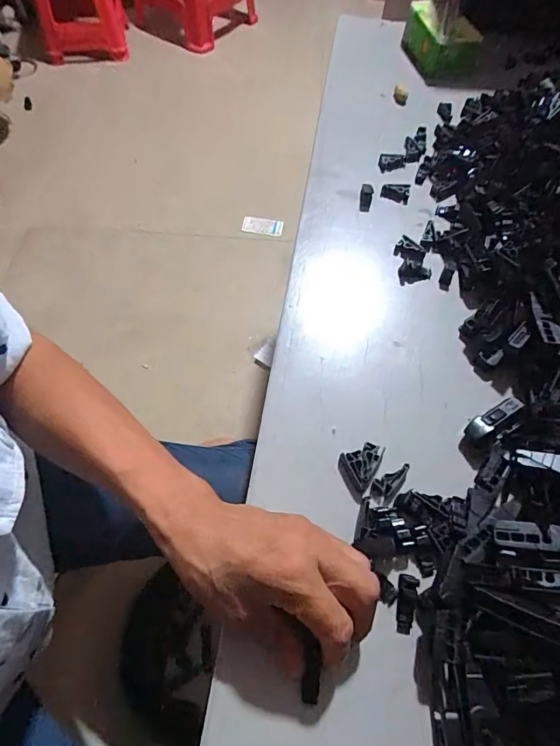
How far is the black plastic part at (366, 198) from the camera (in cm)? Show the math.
Edge pixels: (368, 184), (362, 212)
Physical size ≈ 3.1 cm
Size in pixels = √((368 - 362)² + (212 - 184)²) = 29 px
Focal length ≈ 420 px
Depth = focal length · physical size / size in pixels = 420 · 3.1 / 29 = 44.9 cm
